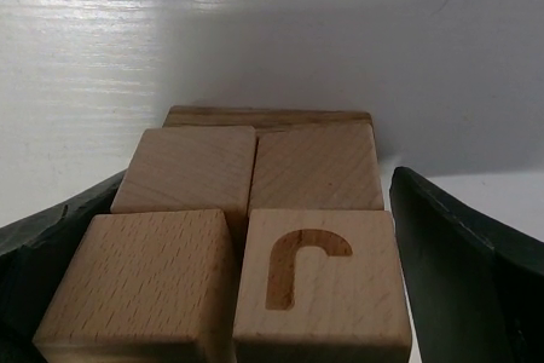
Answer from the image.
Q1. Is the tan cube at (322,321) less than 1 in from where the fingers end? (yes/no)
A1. No

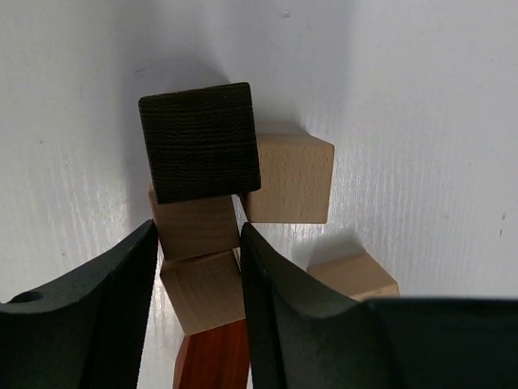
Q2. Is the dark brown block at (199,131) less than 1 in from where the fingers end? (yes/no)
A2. No

